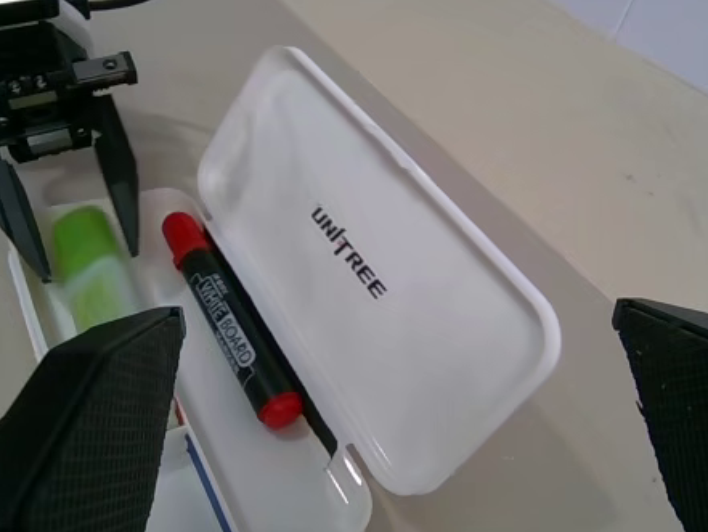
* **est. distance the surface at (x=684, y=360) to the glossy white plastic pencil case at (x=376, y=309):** 14.5cm
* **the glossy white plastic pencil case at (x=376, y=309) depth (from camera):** 22.3cm
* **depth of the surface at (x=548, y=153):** 46.0cm
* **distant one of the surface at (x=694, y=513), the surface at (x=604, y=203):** The surface at (x=604, y=203)
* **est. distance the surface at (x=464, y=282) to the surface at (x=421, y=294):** 1.8cm
